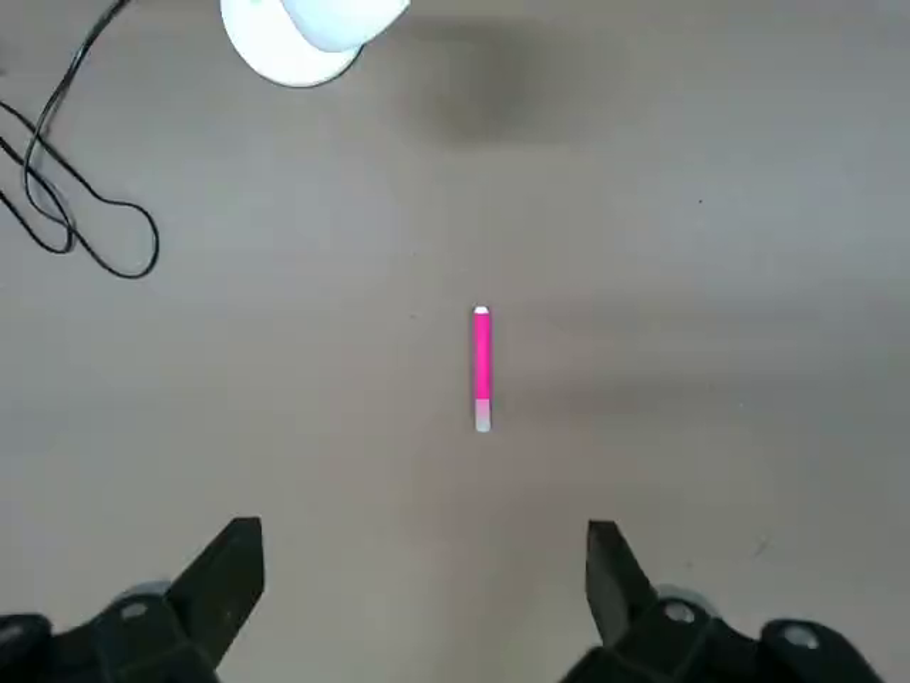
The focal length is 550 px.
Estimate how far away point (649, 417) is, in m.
0.600
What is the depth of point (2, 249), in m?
0.564
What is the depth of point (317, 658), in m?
0.642
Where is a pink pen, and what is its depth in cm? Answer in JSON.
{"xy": [481, 367], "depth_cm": 58.3}
